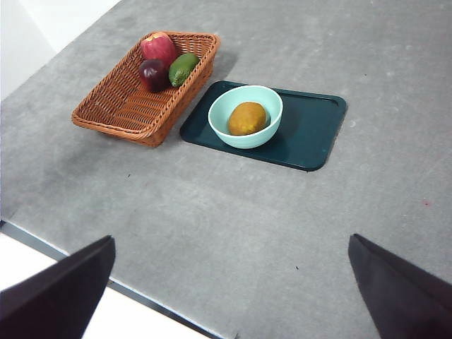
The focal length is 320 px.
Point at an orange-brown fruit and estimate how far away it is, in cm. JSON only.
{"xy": [247, 117], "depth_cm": 51.1}
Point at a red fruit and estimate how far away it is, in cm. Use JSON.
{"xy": [160, 48], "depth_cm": 65.6}
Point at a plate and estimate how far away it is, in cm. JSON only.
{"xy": [311, 135], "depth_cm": 52.0}
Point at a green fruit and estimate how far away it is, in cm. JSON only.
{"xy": [184, 68], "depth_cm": 61.6}
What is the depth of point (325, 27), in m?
0.699
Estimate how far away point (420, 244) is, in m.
0.386
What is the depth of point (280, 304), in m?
0.378
